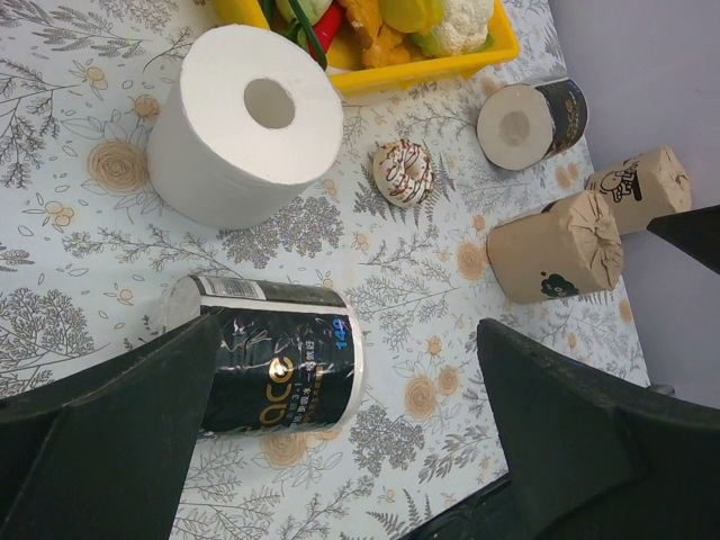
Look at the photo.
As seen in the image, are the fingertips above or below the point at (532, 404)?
The fingertips appear above the point at (532, 404) in the image.
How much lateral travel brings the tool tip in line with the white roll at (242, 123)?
About 6.5 cm to the left.
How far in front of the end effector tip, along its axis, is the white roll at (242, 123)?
Still 15.5 cm.
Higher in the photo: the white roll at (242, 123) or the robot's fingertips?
In the photo, the white roll at (242, 123) appears higher than the robot's fingertips.
